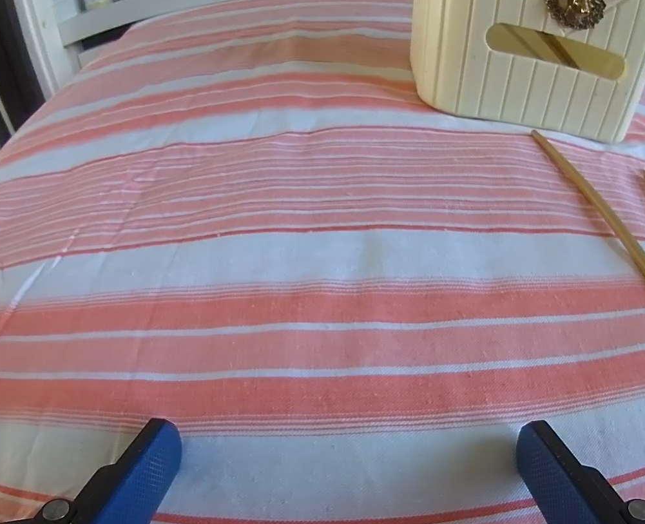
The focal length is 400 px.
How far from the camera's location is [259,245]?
6.14 inches

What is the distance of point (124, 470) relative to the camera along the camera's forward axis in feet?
0.25

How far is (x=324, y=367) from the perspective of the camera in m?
0.12

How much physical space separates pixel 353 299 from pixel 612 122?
0.23 meters

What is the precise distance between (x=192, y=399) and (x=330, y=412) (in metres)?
0.04

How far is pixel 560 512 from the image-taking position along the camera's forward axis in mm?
66

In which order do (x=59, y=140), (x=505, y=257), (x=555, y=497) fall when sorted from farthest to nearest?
(x=59, y=140)
(x=505, y=257)
(x=555, y=497)

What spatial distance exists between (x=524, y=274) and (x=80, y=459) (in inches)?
6.80

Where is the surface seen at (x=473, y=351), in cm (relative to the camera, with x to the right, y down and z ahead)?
(4.9, 2.8, 12.0)

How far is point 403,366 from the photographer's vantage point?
0.12 metres

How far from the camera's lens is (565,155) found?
7.90 inches

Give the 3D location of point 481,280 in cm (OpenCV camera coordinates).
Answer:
(5.9, 0.6, 14.0)

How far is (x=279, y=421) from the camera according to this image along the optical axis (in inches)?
4.25

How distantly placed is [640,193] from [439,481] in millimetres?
210

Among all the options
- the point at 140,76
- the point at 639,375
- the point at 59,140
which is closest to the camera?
the point at 639,375

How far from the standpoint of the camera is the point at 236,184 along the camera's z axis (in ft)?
0.60

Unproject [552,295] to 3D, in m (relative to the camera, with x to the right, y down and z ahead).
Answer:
(0.087, 0.011, 0.133)

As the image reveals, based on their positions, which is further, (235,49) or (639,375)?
(235,49)

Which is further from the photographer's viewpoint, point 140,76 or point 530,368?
point 140,76

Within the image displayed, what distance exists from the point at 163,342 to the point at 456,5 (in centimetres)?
22.1

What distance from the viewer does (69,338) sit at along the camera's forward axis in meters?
0.13

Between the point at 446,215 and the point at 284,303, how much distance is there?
8.0cm

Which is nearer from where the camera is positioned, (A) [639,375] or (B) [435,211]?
(A) [639,375]
